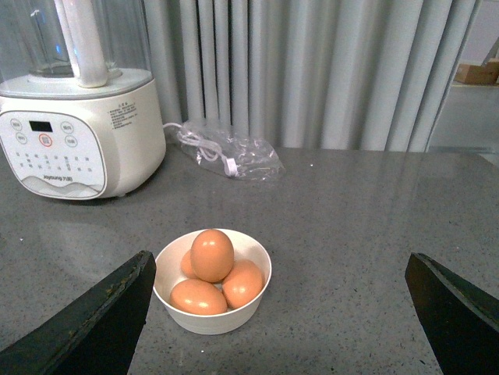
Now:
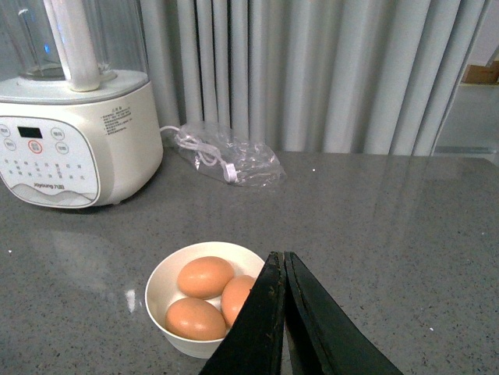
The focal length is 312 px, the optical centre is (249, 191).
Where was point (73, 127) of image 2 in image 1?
[82, 121]
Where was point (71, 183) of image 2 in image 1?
[79, 175]
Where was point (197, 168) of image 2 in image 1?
[199, 163]
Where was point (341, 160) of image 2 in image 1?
[339, 156]
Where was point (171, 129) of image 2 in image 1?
[174, 126]
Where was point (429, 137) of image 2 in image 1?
[424, 134]
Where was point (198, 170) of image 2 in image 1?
[200, 165]
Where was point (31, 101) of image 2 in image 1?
[42, 96]
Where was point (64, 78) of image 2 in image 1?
[73, 75]
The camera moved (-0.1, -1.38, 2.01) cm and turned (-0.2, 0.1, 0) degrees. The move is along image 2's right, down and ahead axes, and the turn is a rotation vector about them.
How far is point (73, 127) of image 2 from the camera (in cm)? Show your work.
Same point in image 1: (82, 121)
Lens distortion: small
Without the rotation = (82, 121) rotated by (0.2, -0.1, 0) degrees = (81, 120)
Shift in x = 81 - 73 = 8 px, too small to triangulate
Estimated depth ≈ 37.9 cm
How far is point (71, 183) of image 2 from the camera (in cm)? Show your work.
Same point in image 1: (79, 175)
Lens distortion: small
Without the rotation = (79, 175) rotated by (0.2, -0.1, 0) degrees = (78, 174)
Shift in y = 174 - 183 = -9 px, too small to triangulate
Estimated depth ≈ 42.2 cm
